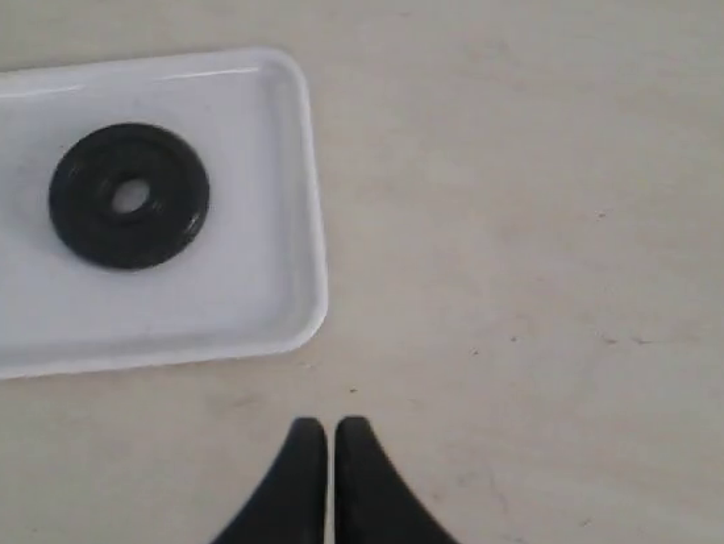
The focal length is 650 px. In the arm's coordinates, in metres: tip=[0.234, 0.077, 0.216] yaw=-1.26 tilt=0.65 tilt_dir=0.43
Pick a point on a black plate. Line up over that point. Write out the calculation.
Black plate: pixel (129, 196)
Going straight down, the gripper lands at: (365, 472)
Offset right in the picture ≈ -0.141 m
Offset up in the picture ≈ 0.154 m
Picture right, in the arm's axes = (cos(yaw), sin(yaw)) = (cos(-1.26), sin(-1.26)) = (0.306, -0.952)
Picture up, in the arm's axes = (-sin(yaw), cos(yaw)) = (0.952, 0.306)
Move = offset right × picture right + offset up × picture up = -0.141 × (0.306, -0.952) + 0.154 × (0.952, 0.306) = (0.103, 0.181) m
Goal = tip + move = (0.234, 0.077) + (0.103, 0.181) = (0.337, 0.258) m
Length of the move = √(0.103² + 0.181²) = 0.208 m
Lined up already (within 0.02 m)? 0.208 ≥ 0.02, so no
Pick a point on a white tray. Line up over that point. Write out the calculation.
White tray: pixel (291, 303)
Going straight down, the gripper lands at: (365, 472)
Offset right in the picture ≈ -0.042 m
Offset up in the picture ≈ 0.090 m
Picture right, in the arm's axes = (cos(yaw), sin(yaw)) = (cos(-1.26), sin(-1.26)) = (0.306, -0.952)
Picture up, in the arm's axes = (-sin(yaw), cos(yaw)) = (0.952, 0.306)
Move = offset right × picture right + offset up × picture up = -0.042 × (0.306, -0.952) + 0.090 × (0.952, 0.306) = (0.073, 0.068) m
Goal = tip + move = (0.234, 0.077) + (0.073, 0.068) = (0.307, 0.145) m
Length of the move = √(0.073² + 0.068²) = 0.100 m
Lined up already (within 0.02 m)? 0.100 ≥ 0.02, so no
